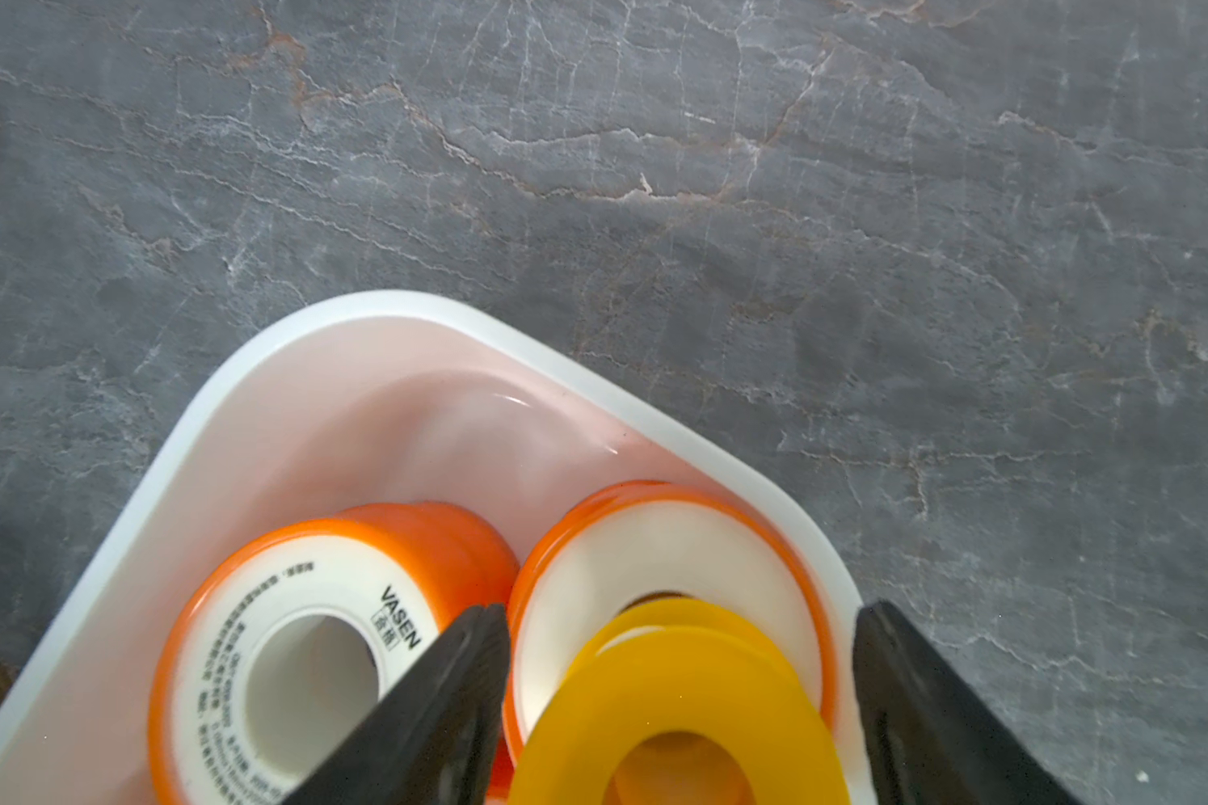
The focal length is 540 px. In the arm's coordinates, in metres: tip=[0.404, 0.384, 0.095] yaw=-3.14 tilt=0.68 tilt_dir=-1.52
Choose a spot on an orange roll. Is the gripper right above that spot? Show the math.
Orange roll: pixel (658, 536)
Where the gripper would land: (682, 630)
Offset right in the picture ≈ -0.006 m
Offset up in the picture ≈ 0.011 m
Picture right, in the arm's axes = (cos(yaw), sin(yaw)) = (cos(-3.14), sin(-3.14)) = (-1.000, -0.002)
Picture up, in the arm's axes = (-sin(yaw), cos(yaw)) = (0.002, -1.000)
Move = offset right × picture right + offset up × picture up = -0.006 × (-1.000, -0.002) + 0.011 × (0.002, -1.000) = (0.006, -0.011) m
Goal = tip + move = (0.404, 0.384) + (0.006, -0.011) = (0.410, 0.373) m
Length of the move = √(0.006² + (-0.011)²) = 0.013 m
Lined up (within 0.02 m)? 0.013 < 0.02, so yes
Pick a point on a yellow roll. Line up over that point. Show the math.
Yellow roll: pixel (675, 711)
Where the gripper would land: (682, 630)
Offset right in the picture ≈ -0.001 m
Offset up in the picture ≈ -0.012 m
Picture right, in the arm's axes = (cos(yaw), sin(yaw)) = (cos(-3.14), sin(-3.14)) = (-1.000, -0.002)
Picture up, in the arm's axes = (-sin(yaw), cos(yaw)) = (0.002, -1.000)
Move = offset right × picture right + offset up × picture up = -0.001 × (-1.000, -0.002) + (-0.012) × (0.002, -1.000) = (0.001, 0.012) m
Goal = tip + move = (0.404, 0.384) + (0.001, 0.012) = (0.405, 0.396) m
Length of the move = √(0.001² + 0.012²) = 0.012 m
Lined up before the move (within 0.02 m)? 0.012 < 0.02, so yes
